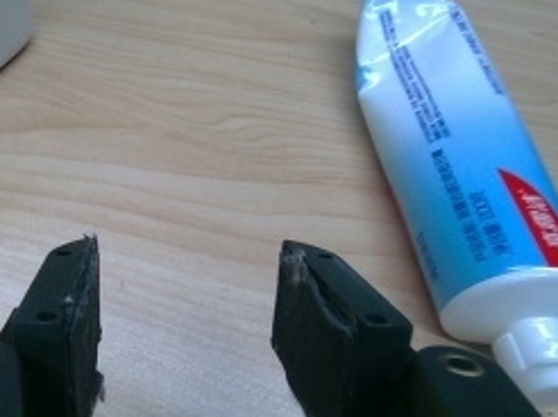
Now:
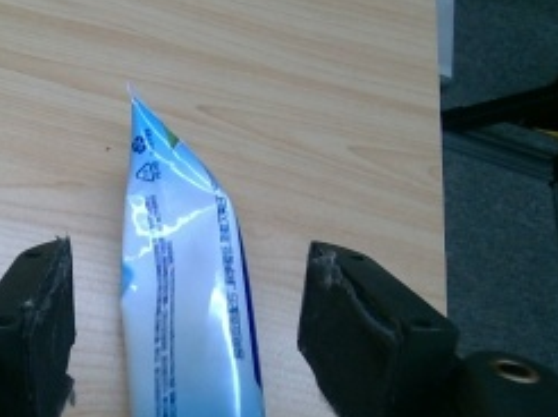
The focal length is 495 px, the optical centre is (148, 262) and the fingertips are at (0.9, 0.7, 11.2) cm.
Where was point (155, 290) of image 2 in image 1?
[395, 76]
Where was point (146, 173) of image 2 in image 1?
out of view
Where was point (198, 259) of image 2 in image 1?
[438, 49]
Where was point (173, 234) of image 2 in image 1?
[409, 37]
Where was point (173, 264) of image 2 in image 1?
[411, 58]
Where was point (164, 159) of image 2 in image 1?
out of view
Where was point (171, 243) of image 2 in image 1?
[406, 47]
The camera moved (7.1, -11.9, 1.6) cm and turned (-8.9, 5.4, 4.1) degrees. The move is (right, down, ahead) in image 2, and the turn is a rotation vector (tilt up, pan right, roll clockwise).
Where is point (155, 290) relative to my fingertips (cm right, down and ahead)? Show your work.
Same point in image 1: (395, 76)
Lens distortion: small
With the camera's turn undone = (395, 76) rotated by (8.9, -5.4, -4.1) degrees = (338, -24)
Disparity in y = -24 - 290 = -314 px
Pixels from centre = -24 - 262 = -286 px
Depth = (focal length × move down - pixels from centre × move ahead) / disparity = (495 × (-11.9) - (-286) × 1.6) / (-314) = (-5890.5 - (-457.6)) / (-314) = -5432.9 / (-314) = 17.3 cm
Right of the camera = (x - centre x) × depth / focal length = (155 - 148) × 17.3 / 495 = 0.2 cm
Down from the camera = (y - centre y) × depth / focal length = (290 - 262) × 17.3 / 495 = 1.0 cm
From the fingertips = (right, down, depth) - fingertips = (0.2, 1.0, 17.3) - (0.9, 0.7, 11.2) = (-0.7, 0.3, 6.1) cm
Would closing now pinch that exact spot? no
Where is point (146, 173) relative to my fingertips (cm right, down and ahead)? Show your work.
Same point in image 1: out of view, so can't triangulate
Estimated depth ≈ 17.9 cm
Right of the camera = (x - centre x) × depth / focal length = (146 - 148) × 17.9 / 495 = -0.1 cm
Down from the camera = (y - centre y) × depth / focal length = (173 - 262) × 17.9 / 495 = -3.2 cm
From the fingertips = (right, down, depth) - fingertips = (-0.1, -3.2, 17.9) - (0.9, 0.7, 11.2) = (-1.0, -3.9, 6.7) cm
Would closing now pinch that exact spot? no
